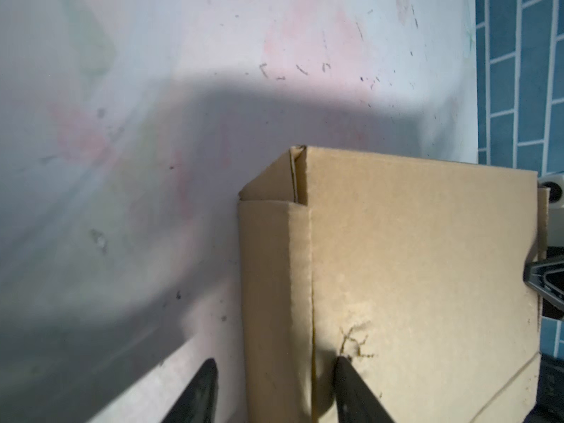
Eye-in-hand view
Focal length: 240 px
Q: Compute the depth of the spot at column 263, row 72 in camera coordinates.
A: approx. 13.0 centimetres
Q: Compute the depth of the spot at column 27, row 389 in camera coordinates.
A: approx. 6.6 centimetres
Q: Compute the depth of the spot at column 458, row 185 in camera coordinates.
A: approx. 14.5 centimetres
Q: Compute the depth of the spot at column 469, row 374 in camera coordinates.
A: approx. 15.3 centimetres
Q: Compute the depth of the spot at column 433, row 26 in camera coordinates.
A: approx. 30.4 centimetres
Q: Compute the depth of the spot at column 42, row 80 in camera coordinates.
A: approx. 7.3 centimetres
